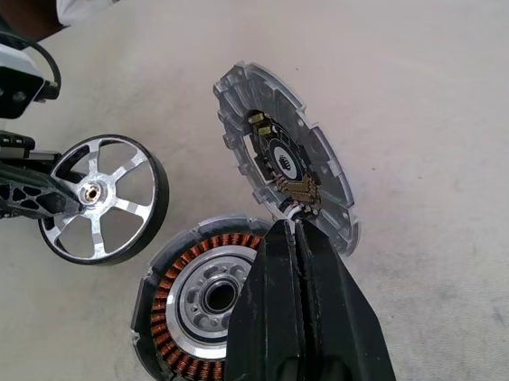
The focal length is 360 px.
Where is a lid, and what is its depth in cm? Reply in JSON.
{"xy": [288, 162], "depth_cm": 13.1}
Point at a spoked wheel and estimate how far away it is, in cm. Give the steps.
Pixel: (96, 188)
Edge pixels: (91, 264), (122, 136)
Size in pixels = √((122 − 91)² + (264 − 136)²) = 132 px
Actual size ≈ 7.4 cm
Depth = focal length × actual size / size in pixels = 360 × 7.4 / 132 = 20.2 cm
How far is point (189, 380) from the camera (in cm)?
14.1
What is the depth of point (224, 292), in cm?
16.3
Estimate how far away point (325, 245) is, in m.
0.080
